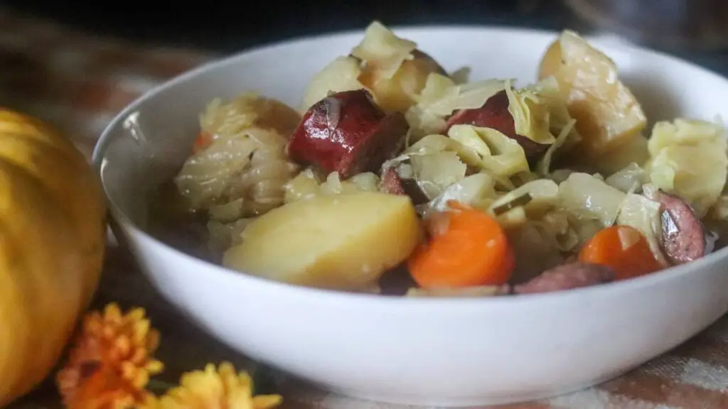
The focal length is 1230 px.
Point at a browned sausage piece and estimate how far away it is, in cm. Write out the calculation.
Position in the image: (348, 135)
Edge pixels: (288, 143), (407, 127)
Apparent size = sqrt((407 - 288)**2 + (143 - 127)**2) = 120 px
True size ~ 3.8 cm
Depth = focal length * true size / apparent size = 1230 * 3.8 / 120 = 39.0 cm
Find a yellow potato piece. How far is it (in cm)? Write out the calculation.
Position in the image: (329, 240)
Edge pixels: (222, 259), (419, 227)
Apparent size = sqrt((419 - 222)**2 + (259 - 227)**2) = 200 px
True size ~ 5.5 cm
Depth = focal length * true size / apparent size = 1230 * 5.5 / 200 = 33.8 cm
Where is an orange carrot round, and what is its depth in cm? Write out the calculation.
Position in the image: (463, 252)
Edge pixels: (408, 267), (507, 239)
Apparent size = sqrt((507 - 408)**2 + (267 - 239)**2) = 103 px
True size ~ 2.8 cm
Depth = focal length * true size / apparent size = 1230 * 2.8 / 103 = 33.4 cm
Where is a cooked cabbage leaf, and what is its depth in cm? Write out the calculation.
Position in the image: (492, 149)
Edge pixels: (452, 126), (528, 171)
Apparent size = sqrt((528 - 452)**2 + (171 - 126)**2) = 88 px
True size ~ 2.7 cm
Depth = focal length * true size / apparent size = 1230 * 2.7 / 88 = 37.7 cm
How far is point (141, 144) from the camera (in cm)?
42.8
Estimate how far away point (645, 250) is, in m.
0.352
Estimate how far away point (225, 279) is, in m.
0.324
